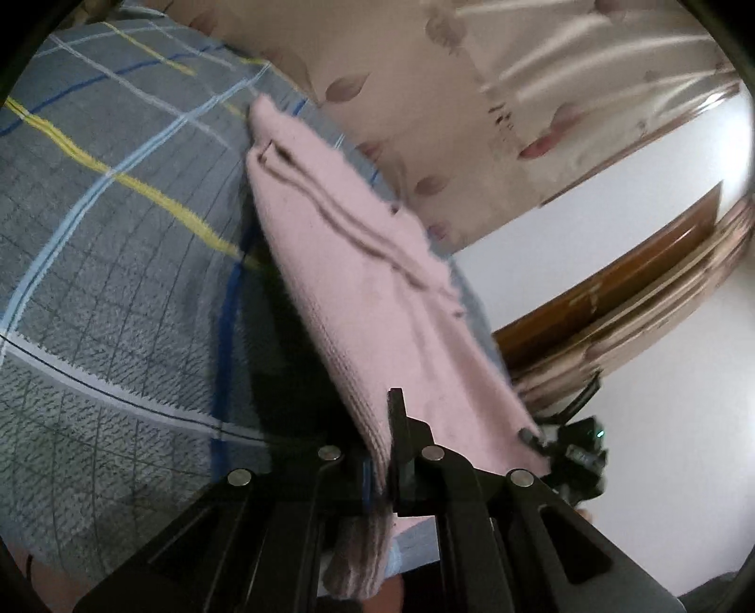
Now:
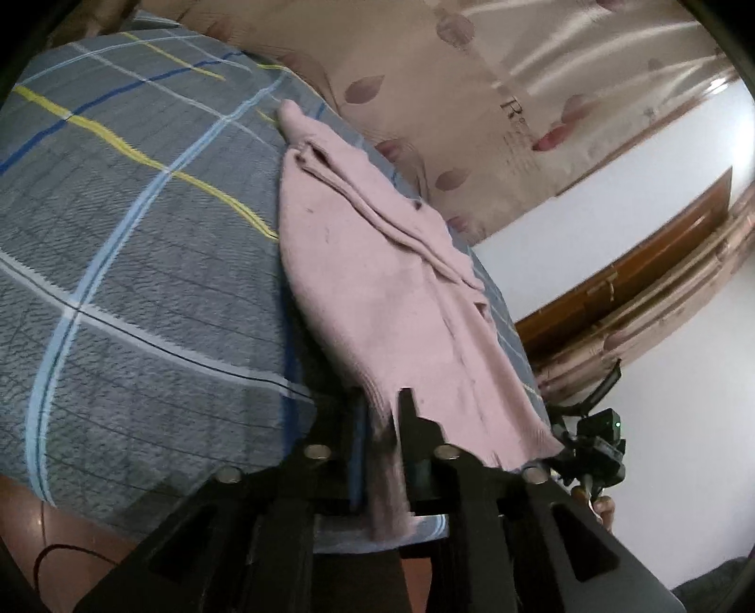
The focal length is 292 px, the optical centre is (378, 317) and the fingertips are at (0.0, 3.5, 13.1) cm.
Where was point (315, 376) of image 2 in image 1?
[252, 413]
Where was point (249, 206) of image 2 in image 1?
[196, 213]
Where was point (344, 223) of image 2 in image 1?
[305, 227]
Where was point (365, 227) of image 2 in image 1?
[329, 231]
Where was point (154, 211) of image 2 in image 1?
[88, 221]
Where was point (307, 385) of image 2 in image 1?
[241, 424]
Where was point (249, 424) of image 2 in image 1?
[175, 469]
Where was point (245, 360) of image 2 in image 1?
[170, 397]
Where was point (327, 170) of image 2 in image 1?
[292, 171]
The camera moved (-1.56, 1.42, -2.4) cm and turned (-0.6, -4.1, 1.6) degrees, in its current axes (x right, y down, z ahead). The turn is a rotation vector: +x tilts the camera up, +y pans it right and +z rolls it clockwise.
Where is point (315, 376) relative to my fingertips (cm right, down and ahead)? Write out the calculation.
Same point in image 1: (252, 413)
Lens distortion: too large to triangulate
Depth by eye: about 15.6 cm
Right of the camera: about -3.5 cm
Down from the camera: about 3.3 cm
Offset = (right, down, depth) - fingertips = (-3.5, 3.3, 15.6) - (0.0, 3.5, 13.1) = (-3.5, -0.2, 2.5) cm
Between the fingers? no
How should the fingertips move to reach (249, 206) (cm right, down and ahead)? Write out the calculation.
Same point in image 1: (196, 213)
Lens distortion: too large to triangulate
Depth by eye: about 18.0 cm
Right of the camera: about -9.1 cm
Down from the camera: about -7.8 cm
Offset = (right, down, depth) - fingertips = (-9.1, -7.8, 18.0) - (0.0, 3.5, 13.1) = (-9.1, -11.3, 4.9) cm
Between the fingers? no
